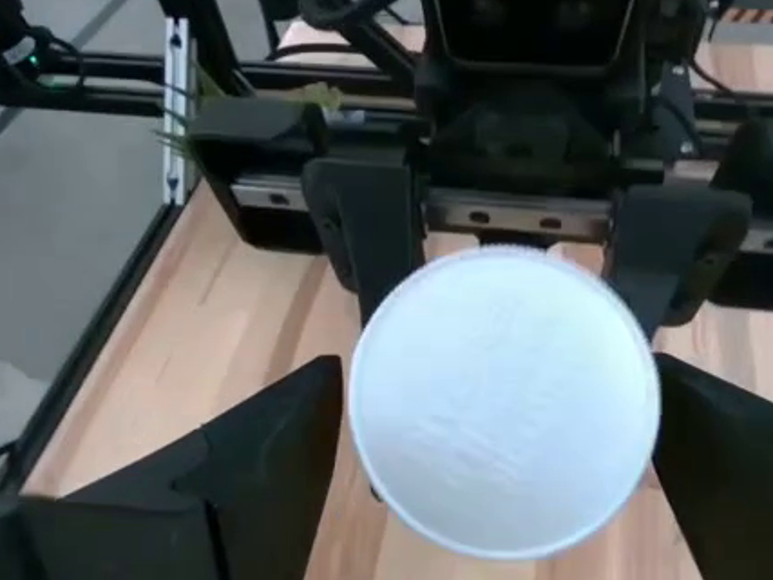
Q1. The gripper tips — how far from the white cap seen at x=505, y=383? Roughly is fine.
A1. Around 1 in to the white cap seen at x=505, y=383.

